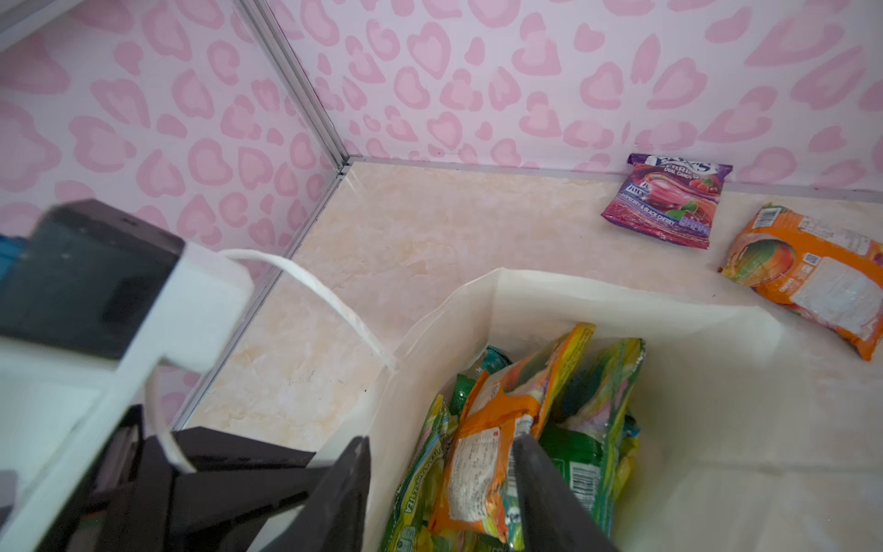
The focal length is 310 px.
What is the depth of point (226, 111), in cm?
53.0
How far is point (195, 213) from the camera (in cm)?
51.9
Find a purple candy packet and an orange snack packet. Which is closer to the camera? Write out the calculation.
Purple candy packet: at (667, 200), depth ≈ 41.9 cm
Orange snack packet: at (491, 411), depth ≈ 21.6 cm
Comparison: 21.6 < 41.9
Closer: orange snack packet
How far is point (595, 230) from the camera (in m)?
0.469
